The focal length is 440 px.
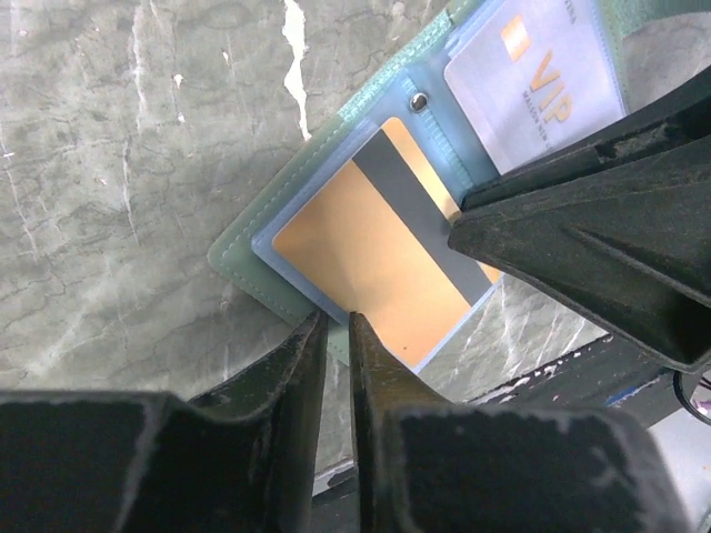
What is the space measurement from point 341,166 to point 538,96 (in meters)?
0.074

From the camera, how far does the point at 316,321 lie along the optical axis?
135 mm

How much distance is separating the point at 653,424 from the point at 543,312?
226 mm

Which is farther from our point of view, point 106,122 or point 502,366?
point 502,366

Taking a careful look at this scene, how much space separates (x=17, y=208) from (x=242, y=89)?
62 mm

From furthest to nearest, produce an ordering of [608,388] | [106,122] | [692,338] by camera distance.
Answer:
[608,388]
[692,338]
[106,122]

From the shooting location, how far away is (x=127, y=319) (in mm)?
125

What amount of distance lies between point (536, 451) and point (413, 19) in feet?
0.430

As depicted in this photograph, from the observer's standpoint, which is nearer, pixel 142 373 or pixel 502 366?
pixel 142 373

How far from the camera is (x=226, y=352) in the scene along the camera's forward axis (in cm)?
14.5

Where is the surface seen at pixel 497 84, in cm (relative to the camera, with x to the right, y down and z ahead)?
(4.6, -6.0, 13.9)

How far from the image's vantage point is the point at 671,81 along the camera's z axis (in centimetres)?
19.6

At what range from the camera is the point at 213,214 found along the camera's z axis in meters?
0.125

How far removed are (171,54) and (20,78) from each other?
0.106ft

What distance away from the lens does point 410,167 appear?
140mm

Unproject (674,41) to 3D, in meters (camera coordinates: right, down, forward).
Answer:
(0.139, -0.099, 0.186)

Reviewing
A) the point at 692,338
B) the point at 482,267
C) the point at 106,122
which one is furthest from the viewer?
the point at 482,267

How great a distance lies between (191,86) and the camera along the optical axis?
11.0 cm

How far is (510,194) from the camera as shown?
5.78 inches

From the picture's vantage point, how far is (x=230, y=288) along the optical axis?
0.137 m

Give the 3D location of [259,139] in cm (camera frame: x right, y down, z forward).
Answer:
(-2.7, -3.7, 12.3)

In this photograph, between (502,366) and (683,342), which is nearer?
(683,342)

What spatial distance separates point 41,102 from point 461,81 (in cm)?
11.3
